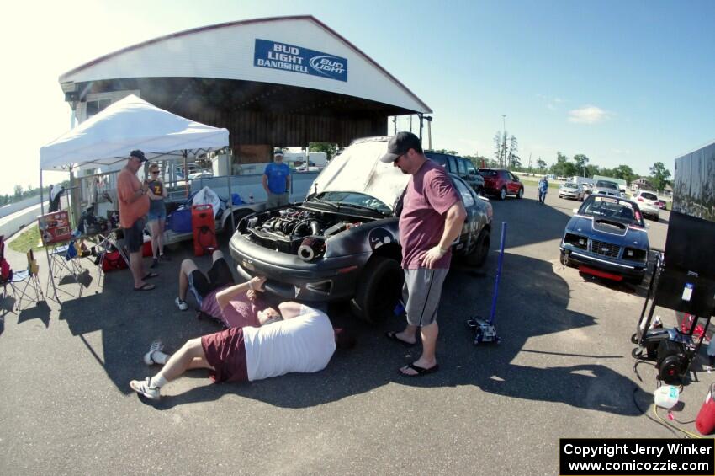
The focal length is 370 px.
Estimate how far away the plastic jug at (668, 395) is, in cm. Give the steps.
Edges: (653, 397), (679, 397)
Physical size ≈ 19.8 cm
Size in the image = 679 - 653 = 26 px
Depth = focal length × physical size / size in the image = 370 × 19.8 / 26 = 281.8 cm
